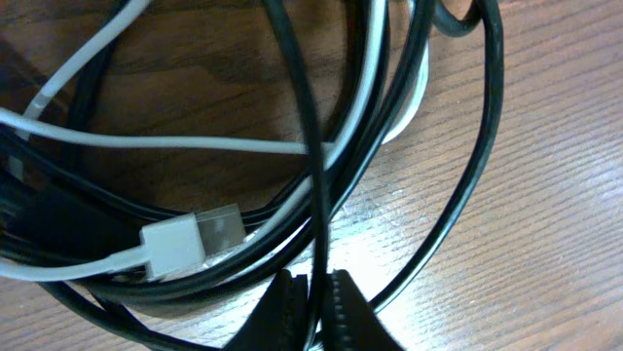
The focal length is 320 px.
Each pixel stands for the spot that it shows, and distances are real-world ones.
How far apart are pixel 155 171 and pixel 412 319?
0.13m

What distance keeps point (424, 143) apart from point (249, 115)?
0.07 metres

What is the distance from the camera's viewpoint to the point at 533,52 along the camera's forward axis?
4.60 inches

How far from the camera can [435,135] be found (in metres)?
0.12

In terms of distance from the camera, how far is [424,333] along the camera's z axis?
0.496 ft

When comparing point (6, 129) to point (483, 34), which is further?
point (483, 34)

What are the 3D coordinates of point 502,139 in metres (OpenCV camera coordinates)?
(0.076, -0.014, 0.126)

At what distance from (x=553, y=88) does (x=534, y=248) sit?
75 millimetres

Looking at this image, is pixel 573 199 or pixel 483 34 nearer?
pixel 483 34

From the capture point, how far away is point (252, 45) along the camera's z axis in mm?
95

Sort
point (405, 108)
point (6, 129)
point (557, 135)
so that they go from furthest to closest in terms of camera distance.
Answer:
point (557, 135), point (405, 108), point (6, 129)

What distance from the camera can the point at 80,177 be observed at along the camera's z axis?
87mm

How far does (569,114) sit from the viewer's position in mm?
130

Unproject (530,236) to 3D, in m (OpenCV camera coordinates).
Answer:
(0.101, 0.028, 0.147)

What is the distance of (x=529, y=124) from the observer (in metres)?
0.13

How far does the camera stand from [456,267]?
5.59 inches

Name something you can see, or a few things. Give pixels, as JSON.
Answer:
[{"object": "black cable", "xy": [311, 146]}, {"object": "white cable", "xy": [195, 143]}]

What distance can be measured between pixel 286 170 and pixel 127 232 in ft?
0.17
